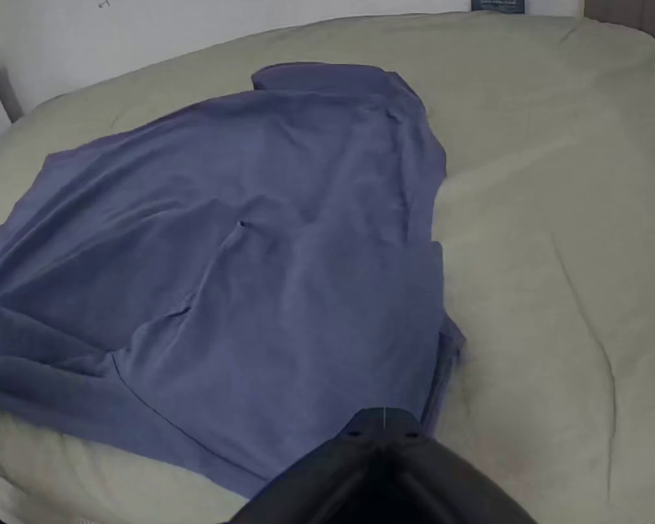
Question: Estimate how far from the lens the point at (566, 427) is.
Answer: 16.0 cm

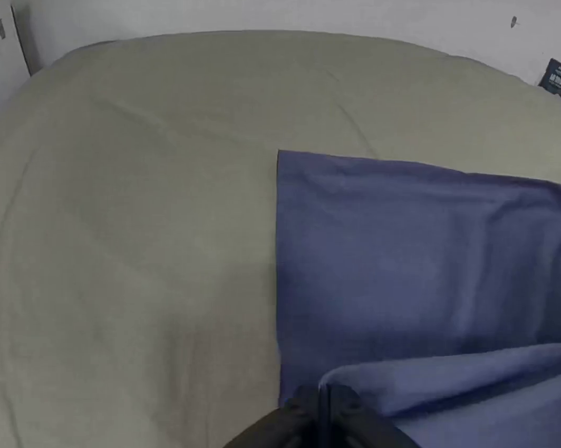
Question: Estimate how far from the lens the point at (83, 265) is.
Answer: 22.1 cm

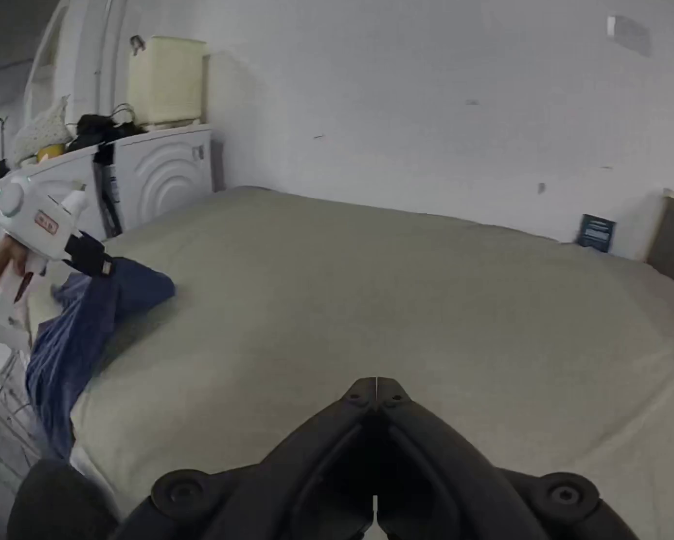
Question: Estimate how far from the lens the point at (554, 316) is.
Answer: 43.6 cm

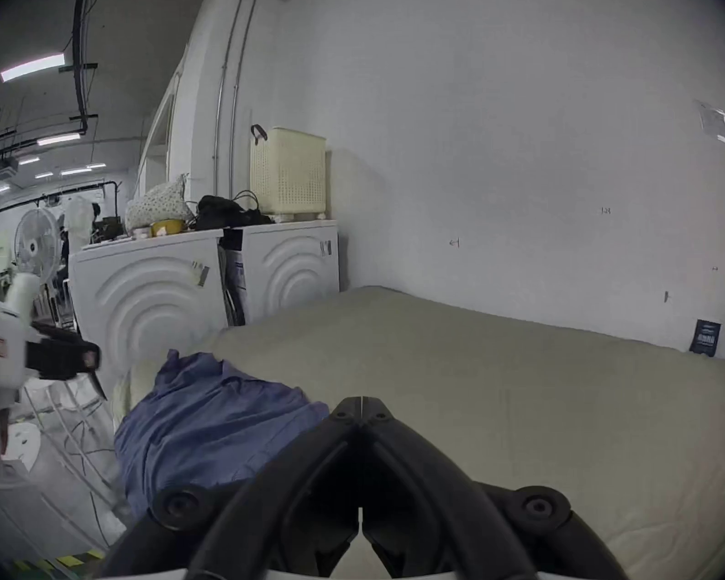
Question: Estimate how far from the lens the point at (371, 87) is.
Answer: 115.4 cm

